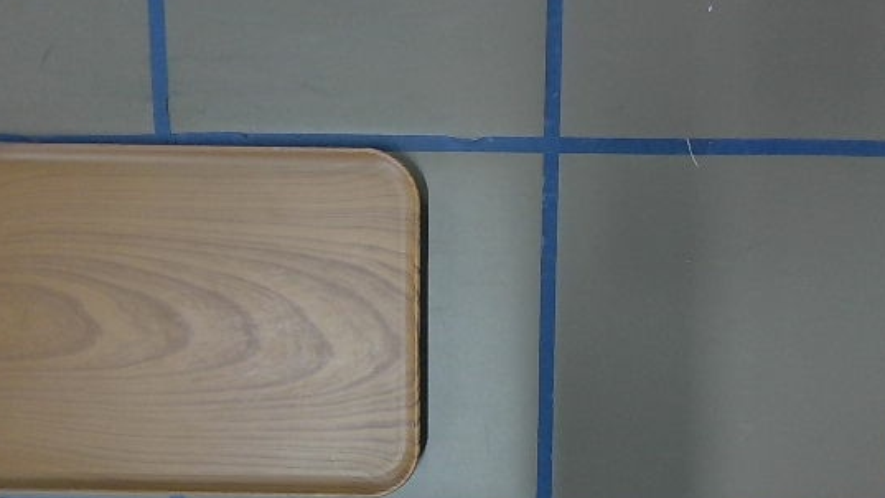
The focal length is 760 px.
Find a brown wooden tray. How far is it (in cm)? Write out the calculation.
Position in the image: (201, 309)
Endpoints: (199, 490), (204, 147)
Size in the image = sqrt((204 - 199)**2 + (490 - 147)**2) = 343 px
Real size ~ 22.4 cm
Distance = focal length * real size / size in the image = 760 * 22.4 / 343 = 49.6 cm
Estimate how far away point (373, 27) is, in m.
0.472
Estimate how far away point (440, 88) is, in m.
0.476
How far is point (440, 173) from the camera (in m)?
0.482
